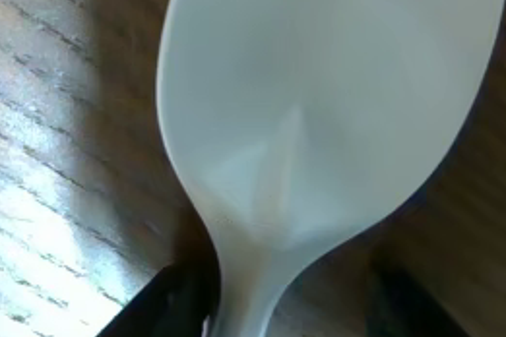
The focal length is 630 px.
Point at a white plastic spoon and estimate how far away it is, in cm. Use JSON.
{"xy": [330, 57], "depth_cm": 7.5}
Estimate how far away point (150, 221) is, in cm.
9.3
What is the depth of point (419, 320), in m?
0.072
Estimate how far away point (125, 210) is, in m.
0.093
